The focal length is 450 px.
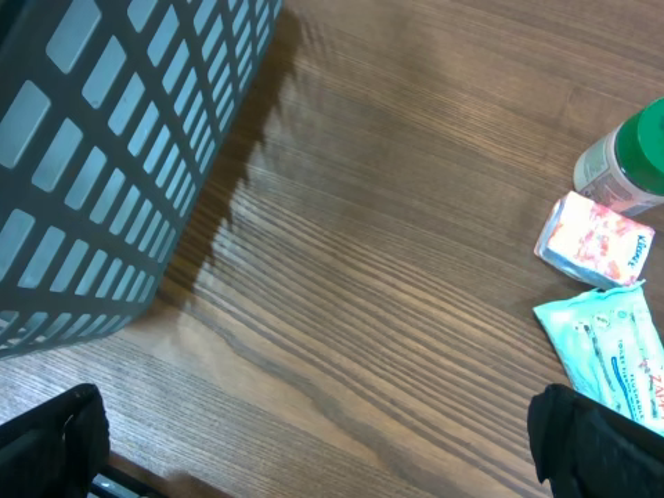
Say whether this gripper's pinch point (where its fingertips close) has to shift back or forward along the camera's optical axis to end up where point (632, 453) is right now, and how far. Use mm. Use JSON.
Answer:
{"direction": "back", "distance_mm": 27}

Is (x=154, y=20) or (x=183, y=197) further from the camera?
(x=183, y=197)

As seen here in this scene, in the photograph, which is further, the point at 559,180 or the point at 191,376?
the point at 559,180

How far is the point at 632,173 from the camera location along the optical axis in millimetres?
318

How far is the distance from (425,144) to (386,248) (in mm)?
101

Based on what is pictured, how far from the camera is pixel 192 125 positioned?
27.5cm

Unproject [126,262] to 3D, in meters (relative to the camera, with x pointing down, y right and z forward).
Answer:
(0.008, -0.119, 0.256)

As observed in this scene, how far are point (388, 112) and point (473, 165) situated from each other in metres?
0.09

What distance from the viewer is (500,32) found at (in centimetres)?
42.4

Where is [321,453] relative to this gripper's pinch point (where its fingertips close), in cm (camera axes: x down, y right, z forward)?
(11.9, -0.5, 24.0)

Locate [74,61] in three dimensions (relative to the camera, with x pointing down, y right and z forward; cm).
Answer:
(-6.2, -8.6, 14.7)

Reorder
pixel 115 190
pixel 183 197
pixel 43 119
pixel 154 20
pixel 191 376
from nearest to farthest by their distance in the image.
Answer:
pixel 43 119, pixel 154 20, pixel 115 190, pixel 183 197, pixel 191 376

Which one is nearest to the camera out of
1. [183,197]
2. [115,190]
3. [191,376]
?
[115,190]

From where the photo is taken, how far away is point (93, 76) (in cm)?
16.0

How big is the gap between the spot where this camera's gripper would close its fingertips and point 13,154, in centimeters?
12.2

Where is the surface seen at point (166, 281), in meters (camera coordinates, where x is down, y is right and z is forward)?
(0.027, -0.135, 0.364)

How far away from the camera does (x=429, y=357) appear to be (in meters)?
0.35

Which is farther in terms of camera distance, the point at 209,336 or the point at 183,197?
the point at 209,336

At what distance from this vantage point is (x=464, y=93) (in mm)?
409

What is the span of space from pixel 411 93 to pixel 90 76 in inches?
12.06

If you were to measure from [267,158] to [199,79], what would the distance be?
136mm

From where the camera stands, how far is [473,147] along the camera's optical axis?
1.299ft

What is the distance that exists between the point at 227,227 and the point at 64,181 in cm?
20.8

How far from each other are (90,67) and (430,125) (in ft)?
0.99

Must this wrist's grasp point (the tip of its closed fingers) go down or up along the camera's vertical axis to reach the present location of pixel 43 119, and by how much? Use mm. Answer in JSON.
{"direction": "up", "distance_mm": 76}

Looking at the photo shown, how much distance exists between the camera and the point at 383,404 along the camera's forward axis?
1.128ft

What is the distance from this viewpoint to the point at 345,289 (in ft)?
1.20
